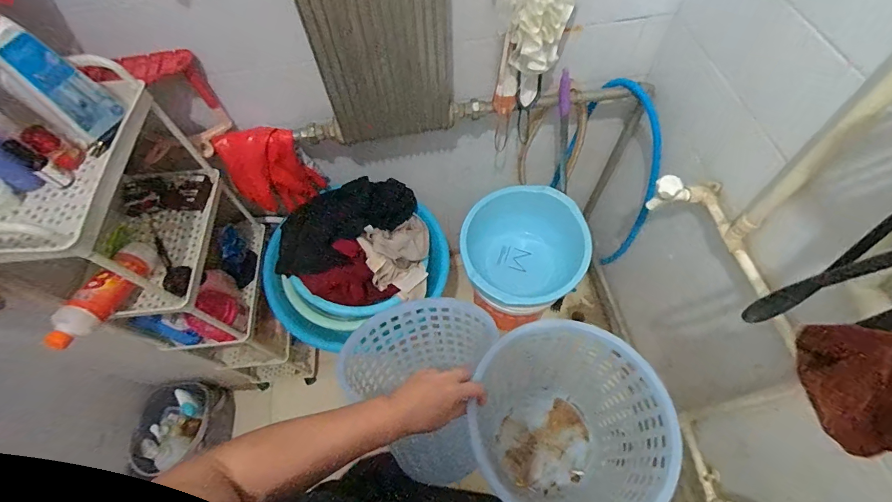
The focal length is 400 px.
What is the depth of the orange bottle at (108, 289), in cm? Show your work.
Edges: (49, 347), (152, 246)
Actual size ≈ 26.1 cm
Size in the image = √((152 − 49)² + (347 − 246)²) = 144 px
Distance from the camera = focal length × actual size / size in the image = 400 × 26.1 / 144 = 72.5 cm
